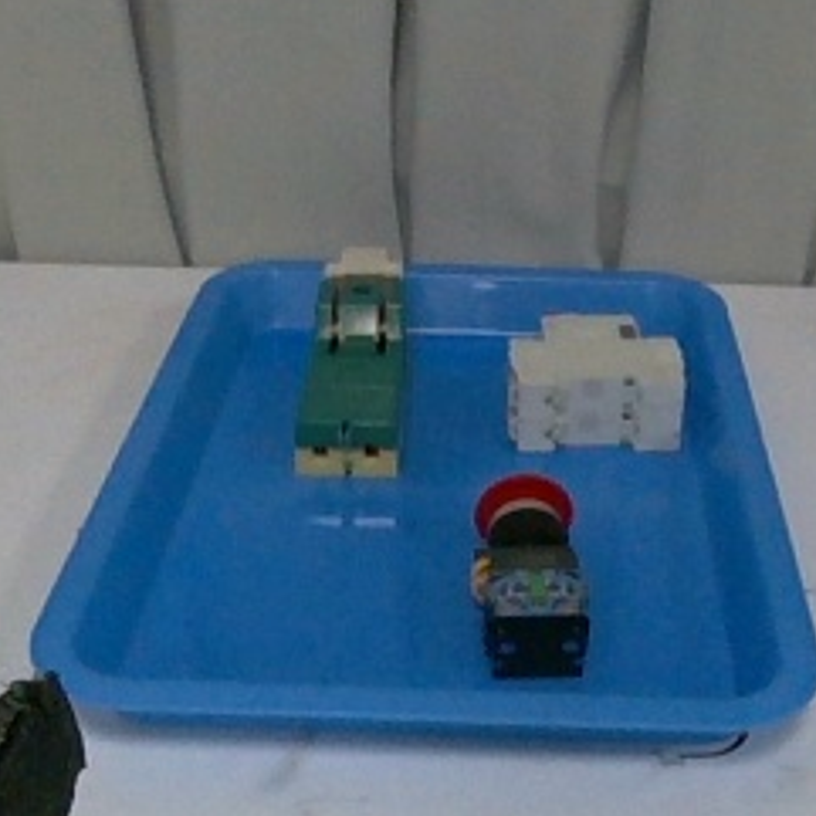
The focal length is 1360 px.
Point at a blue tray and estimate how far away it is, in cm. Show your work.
Location: (215, 611)
Opposite edges: (105, 480), (784, 516)
Size in the image = √((784 - 105)² + (516 - 480)²) = 680 px
Real size ≈ 26.2 cm
Depth = focal length · real size / size in the image = 1360 · 26.2 / 680 = 52.4 cm
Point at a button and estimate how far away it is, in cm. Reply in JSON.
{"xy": [533, 567], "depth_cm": 48.2}
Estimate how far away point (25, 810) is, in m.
0.091
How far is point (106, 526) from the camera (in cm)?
49.8
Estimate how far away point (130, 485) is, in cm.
51.9
